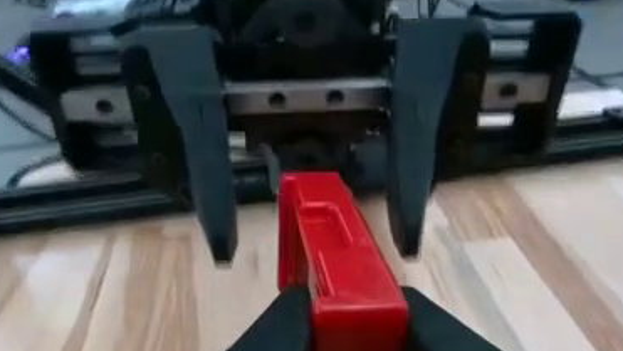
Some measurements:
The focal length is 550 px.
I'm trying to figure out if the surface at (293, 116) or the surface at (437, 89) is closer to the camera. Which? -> The surface at (437, 89)
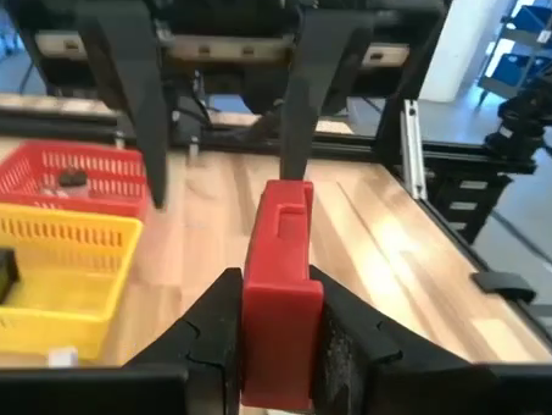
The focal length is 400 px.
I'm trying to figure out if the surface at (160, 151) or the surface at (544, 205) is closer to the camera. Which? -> The surface at (160, 151)
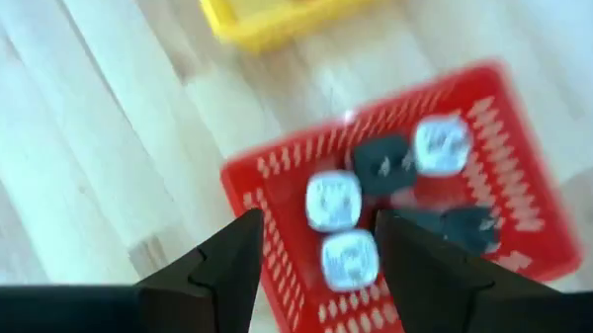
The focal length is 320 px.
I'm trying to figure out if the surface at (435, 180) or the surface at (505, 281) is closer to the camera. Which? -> The surface at (505, 281)
